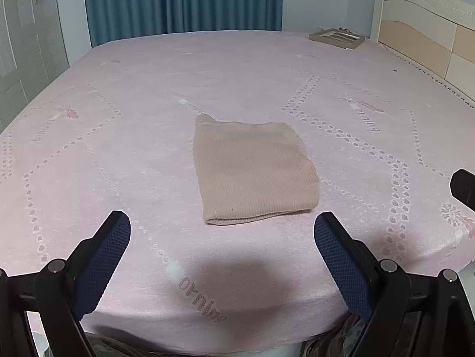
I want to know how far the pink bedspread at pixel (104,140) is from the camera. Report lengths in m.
0.59m
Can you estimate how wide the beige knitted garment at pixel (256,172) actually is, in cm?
19cm
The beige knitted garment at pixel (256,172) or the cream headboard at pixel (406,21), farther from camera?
The cream headboard
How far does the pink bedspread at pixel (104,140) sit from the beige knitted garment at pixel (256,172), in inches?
16in
